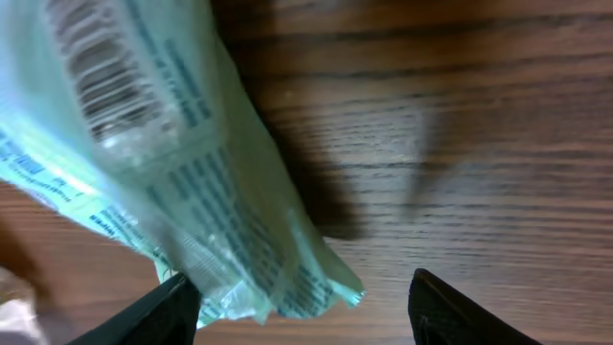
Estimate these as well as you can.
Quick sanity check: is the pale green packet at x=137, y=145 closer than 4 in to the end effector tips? yes
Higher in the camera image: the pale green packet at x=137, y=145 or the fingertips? the pale green packet at x=137, y=145
